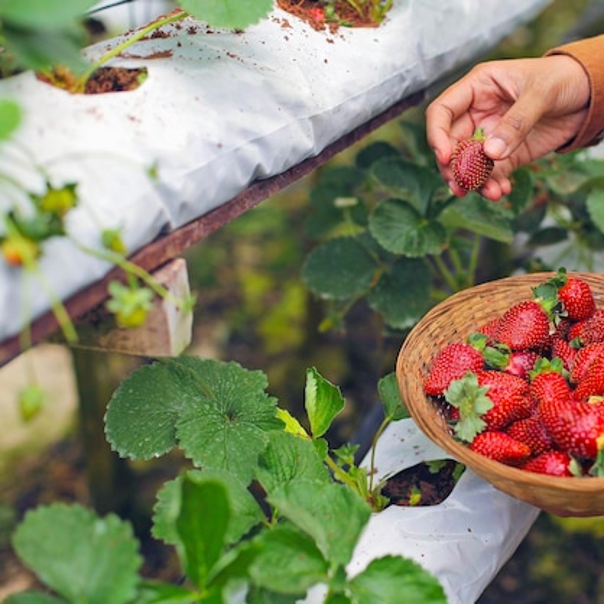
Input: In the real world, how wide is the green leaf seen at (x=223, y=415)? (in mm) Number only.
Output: 96
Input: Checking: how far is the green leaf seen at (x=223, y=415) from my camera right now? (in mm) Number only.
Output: 1054
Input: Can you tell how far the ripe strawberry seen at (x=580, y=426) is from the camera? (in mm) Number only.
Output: 990
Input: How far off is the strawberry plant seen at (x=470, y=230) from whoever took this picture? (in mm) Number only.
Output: 1402
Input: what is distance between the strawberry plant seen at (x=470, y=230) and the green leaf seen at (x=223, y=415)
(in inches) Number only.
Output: 16.7
